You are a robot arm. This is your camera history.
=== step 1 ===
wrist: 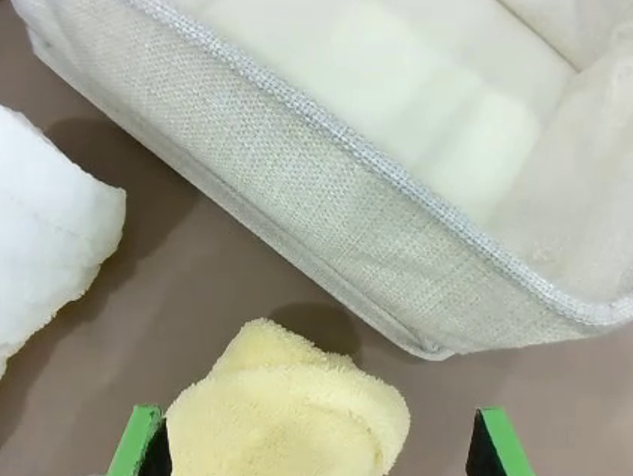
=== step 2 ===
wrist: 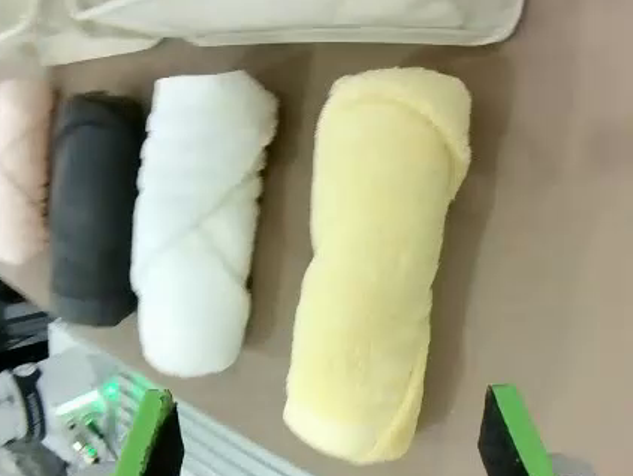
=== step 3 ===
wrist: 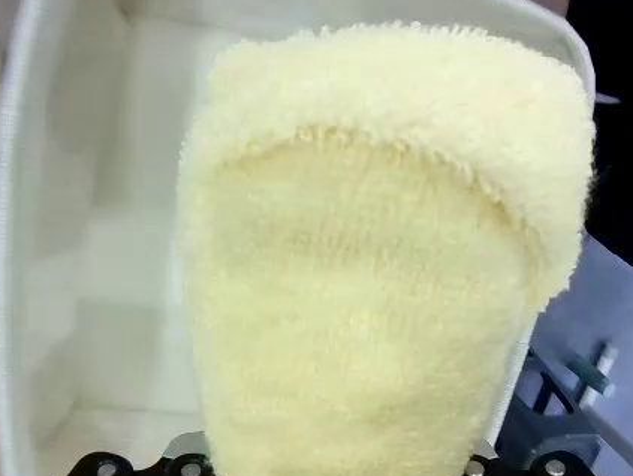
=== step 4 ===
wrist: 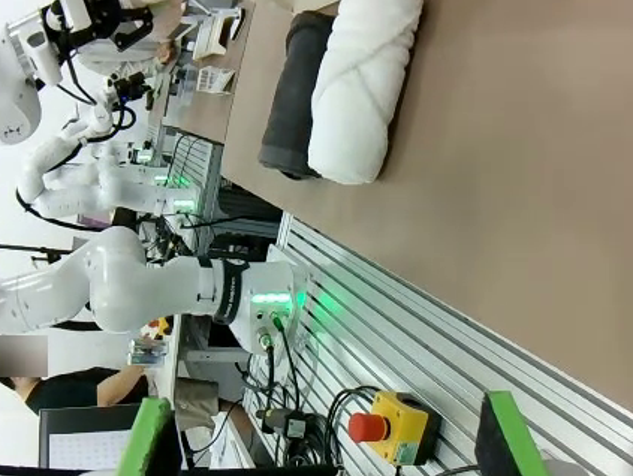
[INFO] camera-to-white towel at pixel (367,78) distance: 515 millimeters
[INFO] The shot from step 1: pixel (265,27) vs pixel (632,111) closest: pixel (632,111)
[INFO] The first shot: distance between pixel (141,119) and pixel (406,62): 146 millimeters
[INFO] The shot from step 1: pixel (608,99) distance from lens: 244 millimeters
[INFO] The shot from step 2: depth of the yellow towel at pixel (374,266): 267 millimeters
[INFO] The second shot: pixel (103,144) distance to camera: 434 millimeters
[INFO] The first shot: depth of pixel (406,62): 283 millimeters
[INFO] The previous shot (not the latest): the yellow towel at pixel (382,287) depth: 80 millimeters
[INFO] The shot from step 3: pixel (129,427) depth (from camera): 304 millimeters
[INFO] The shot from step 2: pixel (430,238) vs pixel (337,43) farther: pixel (337,43)
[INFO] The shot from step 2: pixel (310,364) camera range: 288 millimeters
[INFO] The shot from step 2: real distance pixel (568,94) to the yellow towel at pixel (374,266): 139 millimeters
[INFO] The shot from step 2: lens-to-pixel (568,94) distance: 261 millimeters
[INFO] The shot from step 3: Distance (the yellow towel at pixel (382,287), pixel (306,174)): 20 millimeters
